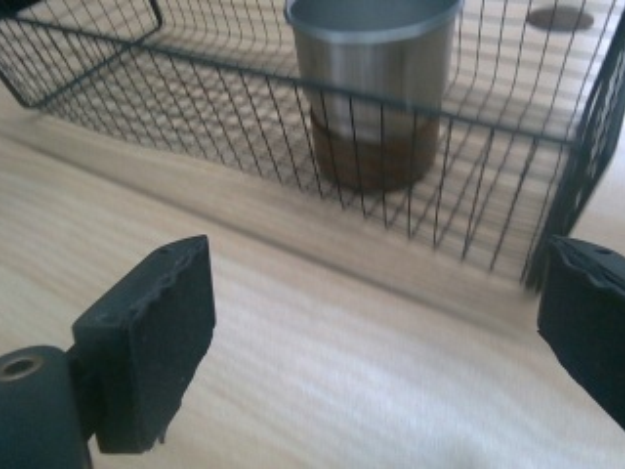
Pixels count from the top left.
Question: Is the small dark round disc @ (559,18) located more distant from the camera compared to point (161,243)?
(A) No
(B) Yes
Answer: (B)

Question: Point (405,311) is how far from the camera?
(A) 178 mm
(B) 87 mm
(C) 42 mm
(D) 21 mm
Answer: (A)

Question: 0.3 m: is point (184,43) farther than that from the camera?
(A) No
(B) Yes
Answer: (B)

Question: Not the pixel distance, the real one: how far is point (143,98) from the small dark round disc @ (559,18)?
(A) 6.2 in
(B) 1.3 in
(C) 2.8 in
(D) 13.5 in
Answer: (D)

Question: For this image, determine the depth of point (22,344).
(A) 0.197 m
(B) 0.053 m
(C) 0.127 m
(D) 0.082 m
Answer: (A)

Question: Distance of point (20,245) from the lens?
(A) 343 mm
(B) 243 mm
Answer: (B)

